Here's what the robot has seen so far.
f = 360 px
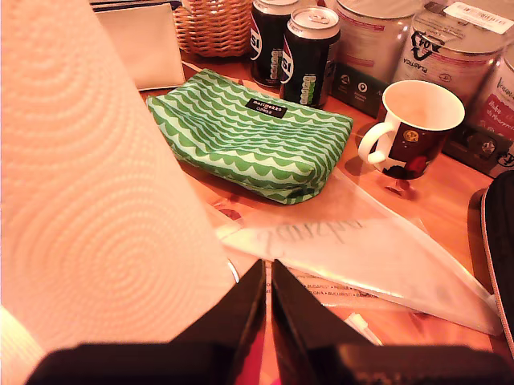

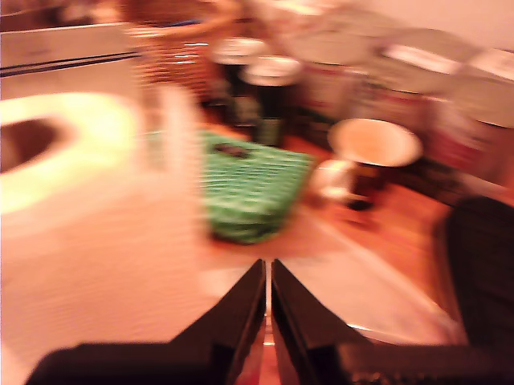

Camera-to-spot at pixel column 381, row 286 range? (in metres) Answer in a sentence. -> Relative to the camera, the spot at pixel column 381, row 286 sits at a depth of 0.360 m.
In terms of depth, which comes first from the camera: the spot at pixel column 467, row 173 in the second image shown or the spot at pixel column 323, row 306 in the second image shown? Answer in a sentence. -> Of the spot at pixel column 467, row 173 in the second image shown and the spot at pixel column 323, row 306 in the second image shown, the shallower in depth is the spot at pixel column 323, row 306 in the second image shown.
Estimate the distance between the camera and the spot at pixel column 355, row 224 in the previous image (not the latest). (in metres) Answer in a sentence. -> The scene depth at the spot at pixel column 355, row 224 in the previous image (not the latest) is 0.369 m.
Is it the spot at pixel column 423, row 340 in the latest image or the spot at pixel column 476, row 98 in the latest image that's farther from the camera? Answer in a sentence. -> Between the spot at pixel column 423, row 340 in the latest image and the spot at pixel column 476, row 98 in the latest image, the more distant from the lens is the spot at pixel column 476, row 98 in the latest image.
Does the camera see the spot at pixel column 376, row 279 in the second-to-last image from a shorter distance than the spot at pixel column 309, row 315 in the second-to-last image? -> No
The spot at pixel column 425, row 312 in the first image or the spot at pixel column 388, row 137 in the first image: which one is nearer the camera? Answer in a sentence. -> Comparing how far the spot at pixel column 425, row 312 in the first image and the spot at pixel column 388, row 137 in the first image are from the camera, the nearer is the spot at pixel column 425, row 312 in the first image.
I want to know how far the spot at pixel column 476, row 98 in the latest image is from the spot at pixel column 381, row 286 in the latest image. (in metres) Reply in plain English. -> Straight-line distance, the spot at pixel column 476, row 98 in the latest image to the spot at pixel column 381, row 286 in the latest image: 0.224 m.
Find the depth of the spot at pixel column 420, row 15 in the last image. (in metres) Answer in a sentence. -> Relative to the camera, the spot at pixel column 420, row 15 in the last image sits at a depth of 0.544 m.
